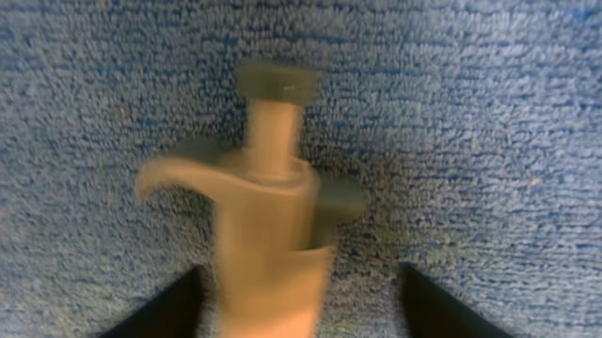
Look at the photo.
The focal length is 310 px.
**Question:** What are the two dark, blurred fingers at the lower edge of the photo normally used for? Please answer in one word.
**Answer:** Grasping

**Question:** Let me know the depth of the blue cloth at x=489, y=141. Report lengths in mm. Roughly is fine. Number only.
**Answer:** 82

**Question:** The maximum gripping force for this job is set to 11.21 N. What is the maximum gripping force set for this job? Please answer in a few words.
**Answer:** 11.21 N

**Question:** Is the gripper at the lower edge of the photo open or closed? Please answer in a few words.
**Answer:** It is open

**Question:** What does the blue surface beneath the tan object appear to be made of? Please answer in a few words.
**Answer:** Textile or carpet-like fabric

